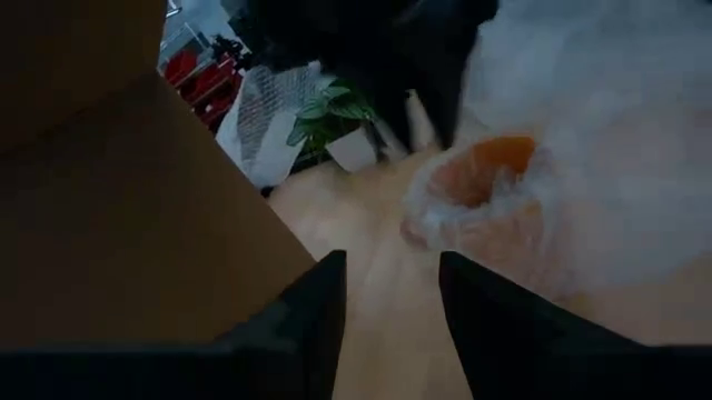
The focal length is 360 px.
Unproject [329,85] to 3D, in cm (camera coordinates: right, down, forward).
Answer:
(-4.5, -18.3, 55.7)

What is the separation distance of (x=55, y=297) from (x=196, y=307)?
96 millimetres

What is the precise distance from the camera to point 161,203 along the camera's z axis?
290mm

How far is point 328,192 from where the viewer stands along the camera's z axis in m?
0.60

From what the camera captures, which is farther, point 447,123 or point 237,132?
point 237,132

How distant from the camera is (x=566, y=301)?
242 mm

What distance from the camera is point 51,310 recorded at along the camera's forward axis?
0.22m

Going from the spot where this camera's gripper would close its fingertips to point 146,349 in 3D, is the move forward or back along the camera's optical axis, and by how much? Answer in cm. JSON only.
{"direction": "back", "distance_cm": 7.5}

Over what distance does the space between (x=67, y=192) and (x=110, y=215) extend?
29 millimetres

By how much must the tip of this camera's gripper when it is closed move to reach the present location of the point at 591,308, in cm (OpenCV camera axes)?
(14.0, 4.9, 12.1)

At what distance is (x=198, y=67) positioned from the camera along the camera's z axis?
338.8 centimetres

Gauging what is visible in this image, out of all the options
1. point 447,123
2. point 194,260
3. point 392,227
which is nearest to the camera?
point 447,123

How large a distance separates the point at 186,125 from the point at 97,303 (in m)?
0.16

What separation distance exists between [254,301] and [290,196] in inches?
13.97

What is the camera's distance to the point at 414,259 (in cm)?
36.2

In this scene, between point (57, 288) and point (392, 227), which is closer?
point (57, 288)

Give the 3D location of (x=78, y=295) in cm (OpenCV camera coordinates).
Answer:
(-18.4, 6.0, 23.4)

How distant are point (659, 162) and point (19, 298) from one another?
1.492 ft

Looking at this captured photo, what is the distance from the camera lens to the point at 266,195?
75.0cm

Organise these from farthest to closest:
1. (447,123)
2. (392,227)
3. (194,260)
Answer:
(392,227)
(194,260)
(447,123)

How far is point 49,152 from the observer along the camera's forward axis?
0.24 metres

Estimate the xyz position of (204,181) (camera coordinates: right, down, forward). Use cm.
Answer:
(-14.0, -2.0, 32.5)

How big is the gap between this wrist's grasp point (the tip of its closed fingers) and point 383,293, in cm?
24.7

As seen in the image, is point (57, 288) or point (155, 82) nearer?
point (57, 288)

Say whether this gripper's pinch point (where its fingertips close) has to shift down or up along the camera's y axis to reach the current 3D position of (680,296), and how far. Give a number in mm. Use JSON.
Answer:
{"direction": "down", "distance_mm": 35}

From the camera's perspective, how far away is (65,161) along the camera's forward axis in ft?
0.80

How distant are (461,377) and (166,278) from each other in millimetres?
231
